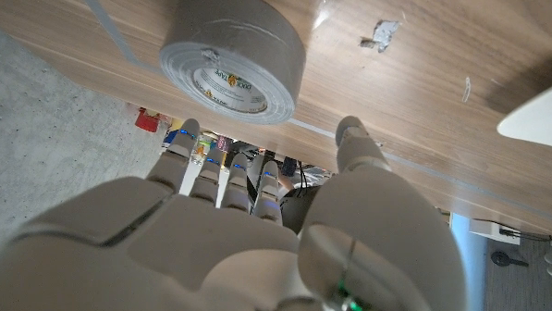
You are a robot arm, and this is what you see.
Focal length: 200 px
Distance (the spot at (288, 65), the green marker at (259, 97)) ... Not in this picture.
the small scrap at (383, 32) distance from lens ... 16 centimeters.
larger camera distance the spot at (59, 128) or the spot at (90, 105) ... The spot at (90, 105).
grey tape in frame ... Yes.
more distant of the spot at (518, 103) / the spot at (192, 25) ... The spot at (518, 103).
